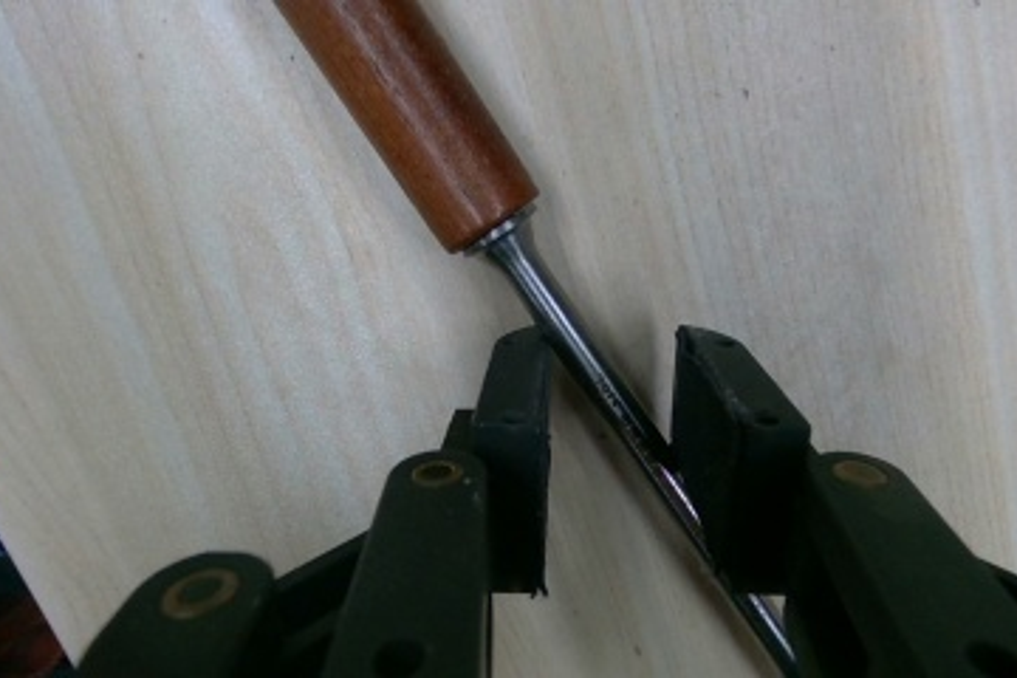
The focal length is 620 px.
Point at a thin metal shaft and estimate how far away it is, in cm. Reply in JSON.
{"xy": [507, 247], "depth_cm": 9.3}
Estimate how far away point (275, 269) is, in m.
0.109
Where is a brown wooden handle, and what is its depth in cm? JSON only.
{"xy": [374, 40], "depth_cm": 9.2}
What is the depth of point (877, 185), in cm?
11.3
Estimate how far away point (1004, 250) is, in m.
0.117
